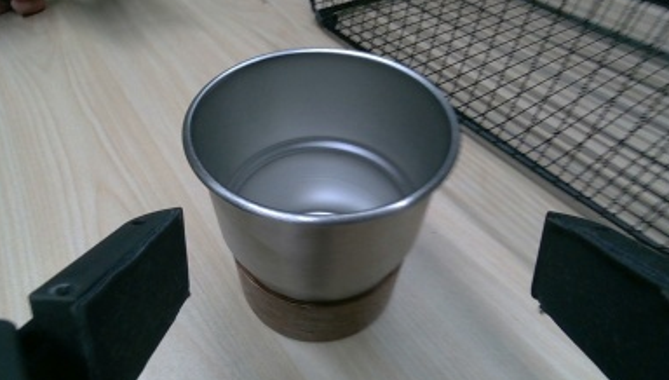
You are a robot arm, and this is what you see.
Looking at the surface at (138, 136) and the surface at (216, 183), what sits nearer the lens is the surface at (216, 183).
The distance between the lens and the cup located at (323, 190) is 16.6 cm.
From the cup located at (323, 190) to the surface at (509, 28) it is 27.9 cm.
Relative to the camera, the surface at (129, 162) is deeper than the surface at (351, 96) by 6.6 cm.
